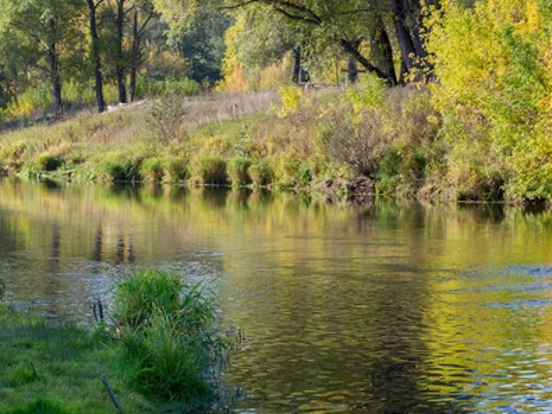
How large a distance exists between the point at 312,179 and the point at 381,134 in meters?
4.66

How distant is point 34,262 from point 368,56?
31.8m

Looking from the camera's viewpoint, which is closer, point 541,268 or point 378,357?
point 378,357

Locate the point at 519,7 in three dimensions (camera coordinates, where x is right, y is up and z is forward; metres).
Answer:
(10.33, 8.46, 41.04)

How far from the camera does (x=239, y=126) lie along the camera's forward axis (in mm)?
53366

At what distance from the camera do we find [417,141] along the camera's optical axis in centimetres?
4168

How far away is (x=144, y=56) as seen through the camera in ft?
253

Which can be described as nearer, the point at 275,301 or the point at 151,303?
the point at 151,303

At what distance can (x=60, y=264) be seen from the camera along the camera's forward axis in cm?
2189

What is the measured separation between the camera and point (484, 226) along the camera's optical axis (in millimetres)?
30097

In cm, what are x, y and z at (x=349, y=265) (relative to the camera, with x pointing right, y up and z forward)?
(168, -134, 2202)

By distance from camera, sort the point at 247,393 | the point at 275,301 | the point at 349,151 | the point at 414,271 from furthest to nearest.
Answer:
1. the point at 349,151
2. the point at 414,271
3. the point at 275,301
4. the point at 247,393

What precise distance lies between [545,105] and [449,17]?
6.30m

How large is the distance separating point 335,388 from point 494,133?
27169mm

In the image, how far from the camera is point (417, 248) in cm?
2477

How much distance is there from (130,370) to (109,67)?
204 ft

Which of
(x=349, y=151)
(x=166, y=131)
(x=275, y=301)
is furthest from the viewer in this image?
(x=166, y=131)

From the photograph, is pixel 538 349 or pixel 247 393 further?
pixel 538 349

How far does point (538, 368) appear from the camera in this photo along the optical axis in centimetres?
1268

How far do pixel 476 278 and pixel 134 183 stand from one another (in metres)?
36.8

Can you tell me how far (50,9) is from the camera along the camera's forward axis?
65.6 meters

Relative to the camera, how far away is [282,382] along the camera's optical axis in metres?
11.8

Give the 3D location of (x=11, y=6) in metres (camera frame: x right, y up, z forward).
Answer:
(-18.02, 13.69, 65.87)
